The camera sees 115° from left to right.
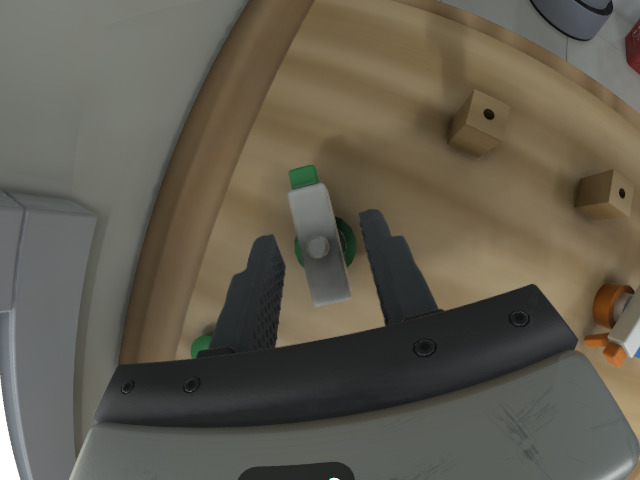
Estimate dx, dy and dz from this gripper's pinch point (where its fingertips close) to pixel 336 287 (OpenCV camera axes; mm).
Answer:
(8, 22, -3)

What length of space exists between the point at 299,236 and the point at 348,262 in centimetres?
4.0

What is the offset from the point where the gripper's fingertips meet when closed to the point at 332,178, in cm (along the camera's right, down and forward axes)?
(0.8, -3.9, 4.7)

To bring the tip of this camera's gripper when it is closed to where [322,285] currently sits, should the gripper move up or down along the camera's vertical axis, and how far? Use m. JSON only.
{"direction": "down", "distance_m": 0.021}

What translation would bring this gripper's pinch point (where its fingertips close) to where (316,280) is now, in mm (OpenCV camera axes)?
(-2, 19, -2)

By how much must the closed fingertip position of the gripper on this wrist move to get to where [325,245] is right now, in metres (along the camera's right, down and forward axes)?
(0.002, 0.002, -0.011)

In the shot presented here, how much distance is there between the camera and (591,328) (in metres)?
0.176

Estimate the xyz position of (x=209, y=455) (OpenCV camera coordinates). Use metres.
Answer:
(-0.020, 0.038, 0.045)

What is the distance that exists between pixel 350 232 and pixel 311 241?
0.042m

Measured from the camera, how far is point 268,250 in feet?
0.447

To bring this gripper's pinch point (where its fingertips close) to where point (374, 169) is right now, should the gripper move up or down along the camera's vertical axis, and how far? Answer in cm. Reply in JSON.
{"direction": "up", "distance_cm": 4.5}

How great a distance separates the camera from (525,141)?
7.25 inches

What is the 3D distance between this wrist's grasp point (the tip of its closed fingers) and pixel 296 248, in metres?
0.033

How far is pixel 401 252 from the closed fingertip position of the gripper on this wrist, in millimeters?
53

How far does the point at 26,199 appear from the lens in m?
0.105

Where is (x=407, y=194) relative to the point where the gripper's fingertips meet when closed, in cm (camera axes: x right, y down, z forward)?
(5.5, -2.9, 4.2)

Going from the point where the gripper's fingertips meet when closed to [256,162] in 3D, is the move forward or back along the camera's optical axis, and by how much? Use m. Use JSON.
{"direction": "forward", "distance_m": 0.053}

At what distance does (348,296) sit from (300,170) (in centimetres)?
6.6

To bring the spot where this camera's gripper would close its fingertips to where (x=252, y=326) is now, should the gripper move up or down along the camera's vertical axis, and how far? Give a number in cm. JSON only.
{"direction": "down", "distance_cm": 2.7}

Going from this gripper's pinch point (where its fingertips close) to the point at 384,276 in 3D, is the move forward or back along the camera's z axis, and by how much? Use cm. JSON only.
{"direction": "back", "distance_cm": 5.3}
